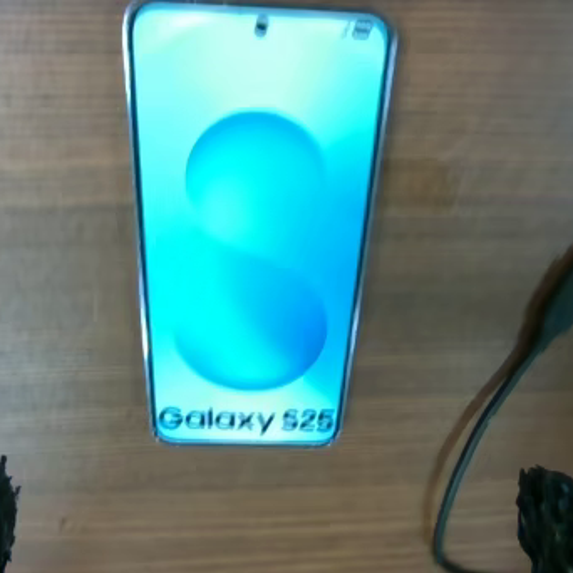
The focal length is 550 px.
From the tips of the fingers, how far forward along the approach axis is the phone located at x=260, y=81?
8 centimeters
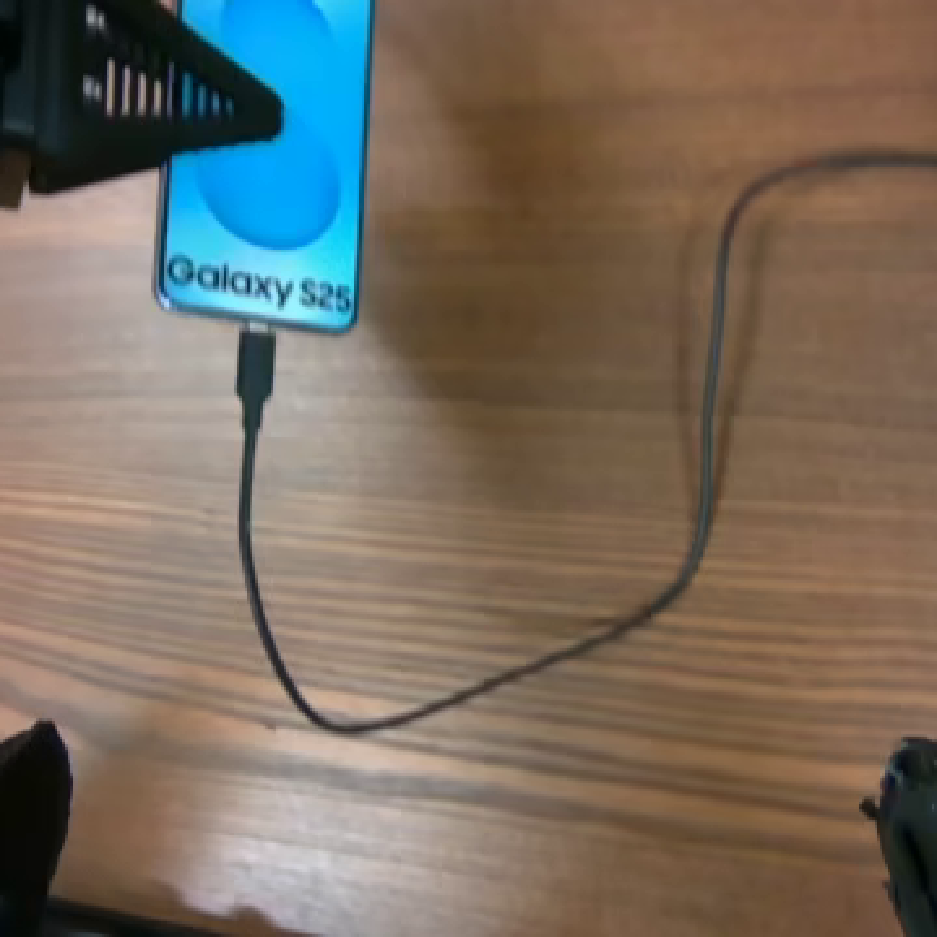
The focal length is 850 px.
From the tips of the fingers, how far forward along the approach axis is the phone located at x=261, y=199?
22 centimeters
